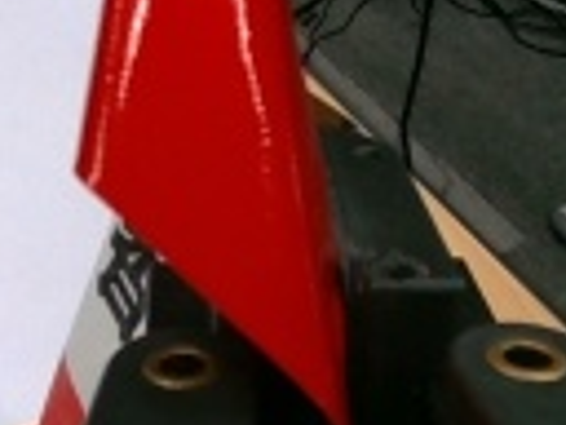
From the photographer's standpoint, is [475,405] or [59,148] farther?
[59,148]

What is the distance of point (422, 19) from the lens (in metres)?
1.791

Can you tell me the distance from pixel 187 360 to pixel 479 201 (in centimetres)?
146.9

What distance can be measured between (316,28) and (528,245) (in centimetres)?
52.9

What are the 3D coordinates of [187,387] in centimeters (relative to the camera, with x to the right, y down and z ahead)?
(-0.7, 1.3, 7.1)

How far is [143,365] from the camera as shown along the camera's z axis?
7.4 centimetres

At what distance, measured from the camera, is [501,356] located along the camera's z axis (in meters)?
0.076

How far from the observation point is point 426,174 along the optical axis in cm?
151.9

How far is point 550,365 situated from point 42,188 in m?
0.341

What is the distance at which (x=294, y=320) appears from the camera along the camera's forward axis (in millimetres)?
71

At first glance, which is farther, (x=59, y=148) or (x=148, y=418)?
(x=59, y=148)

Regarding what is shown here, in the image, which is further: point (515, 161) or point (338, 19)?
point (338, 19)

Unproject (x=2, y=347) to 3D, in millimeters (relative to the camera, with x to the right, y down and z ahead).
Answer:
(-100, 48, 340)

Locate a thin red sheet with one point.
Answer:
[218, 77]

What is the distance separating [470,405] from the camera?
0.070 meters

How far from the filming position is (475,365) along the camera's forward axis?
0.239ft

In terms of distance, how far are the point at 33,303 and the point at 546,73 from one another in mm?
1577

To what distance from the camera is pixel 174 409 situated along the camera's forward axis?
0.225 ft
